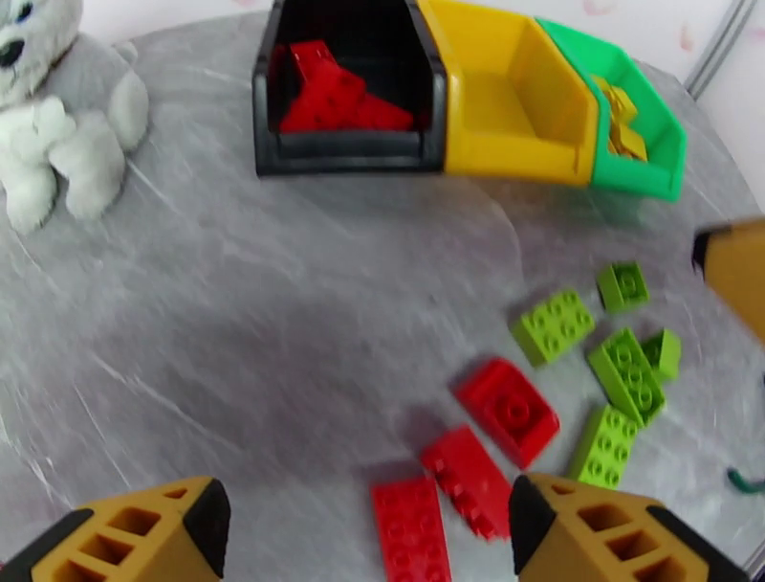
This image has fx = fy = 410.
The green bin at pixel [657, 178] appears at a camera distance of 26.7 cm.
To be in line with the yellow bin at pixel [521, 118], the fingertips should slide 13.7 cm to the right.
For alignment with the green bin at pixel [657, 178], the direction of travel is right.
The separation between the fingertips and the black bin at pixel [378, 39] measures 36.0 cm.
The axial distance from the jaws to the yellow bin at pixel [521, 118] is 30.3 cm.
On the wrist cam picture, the yellow bin at pixel [521, 118] is away from where the fingers aim, vertically, by 8.4 cm up.
